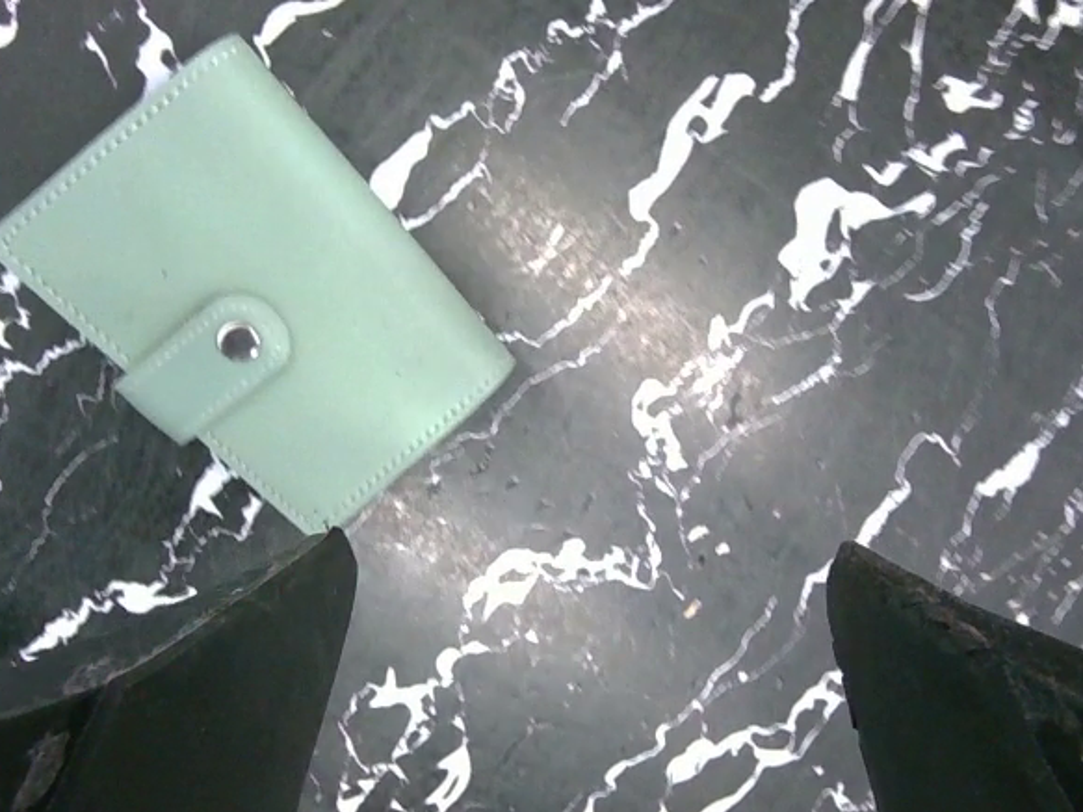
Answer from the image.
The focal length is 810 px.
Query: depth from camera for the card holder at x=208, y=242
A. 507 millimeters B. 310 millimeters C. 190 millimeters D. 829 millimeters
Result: C
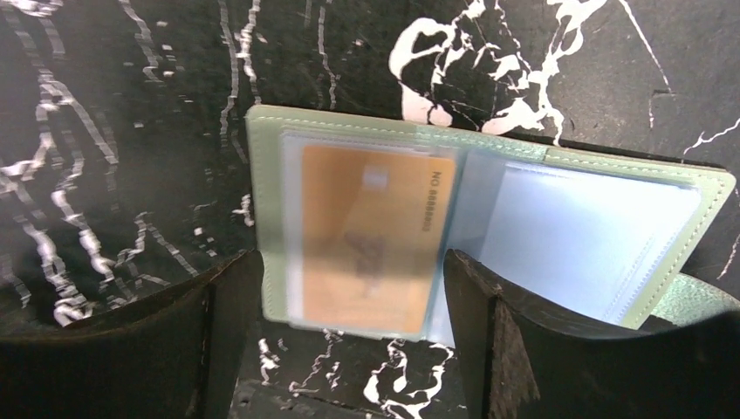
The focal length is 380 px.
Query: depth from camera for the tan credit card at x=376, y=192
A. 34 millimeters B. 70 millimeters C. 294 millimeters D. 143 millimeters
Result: D
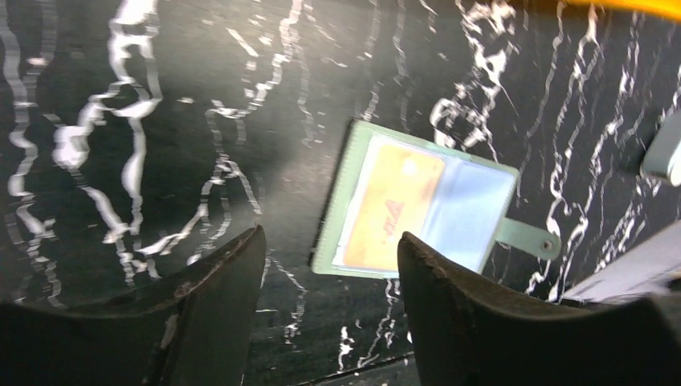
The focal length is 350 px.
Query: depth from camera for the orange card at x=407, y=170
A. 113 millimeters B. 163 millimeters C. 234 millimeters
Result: C
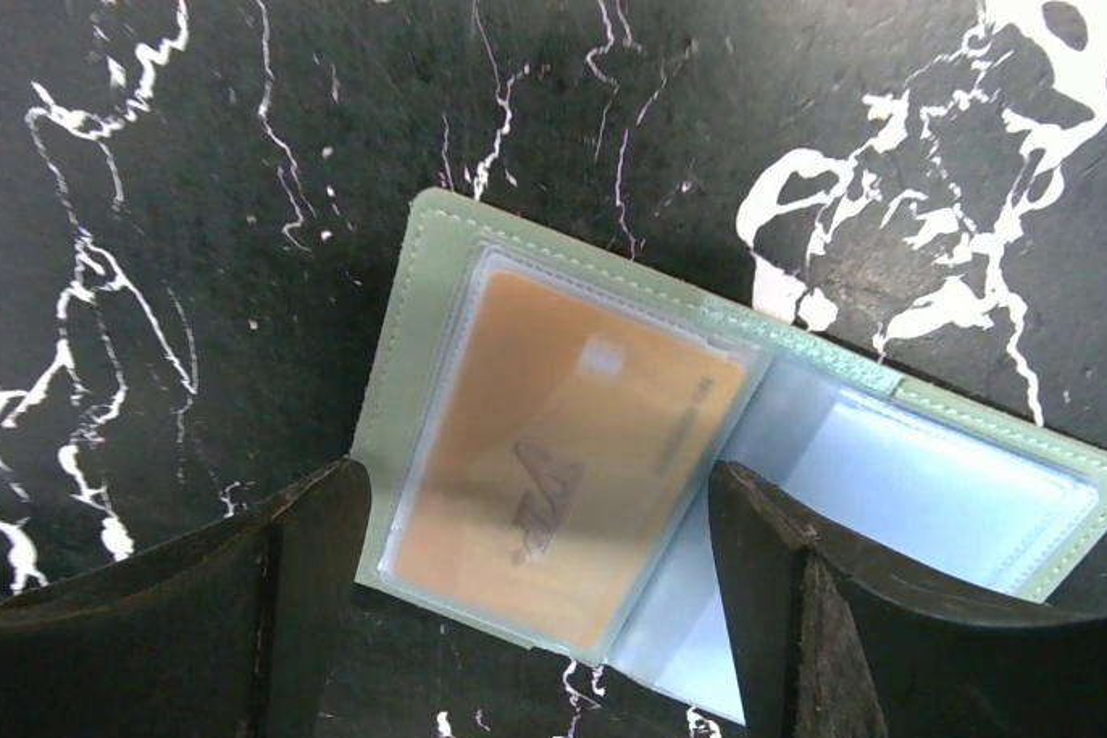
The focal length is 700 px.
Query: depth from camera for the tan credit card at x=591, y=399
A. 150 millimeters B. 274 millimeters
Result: A
